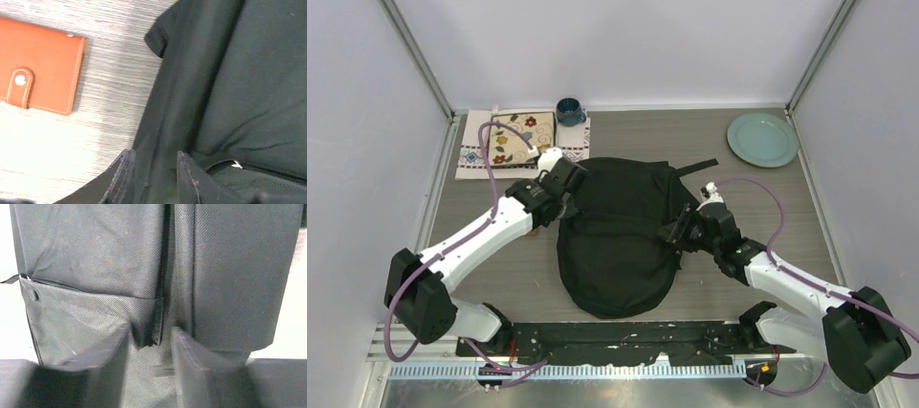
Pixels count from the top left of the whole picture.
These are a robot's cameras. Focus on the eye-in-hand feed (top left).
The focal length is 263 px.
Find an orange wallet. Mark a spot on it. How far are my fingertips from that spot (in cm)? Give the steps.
Where the fingertips would meet: pixel (156, 157), depth ≈ 14.9 cm
Orange wallet: pixel (27, 63), depth ≈ 25.3 cm
Forward = object depth − fingertip depth = 25.3 − 14.9 = 10.4 cm
Right of the fingertips ≈ -12.8 cm
Down from the fingertips ≈ -7.9 cm
Total distance = √(forward² + right² + down²) = √(10.4² + (-12.8)² + (-7.9)²) = 18.3 cm
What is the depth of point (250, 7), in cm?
17.7
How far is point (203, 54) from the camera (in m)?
0.173
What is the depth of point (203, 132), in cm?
19.1
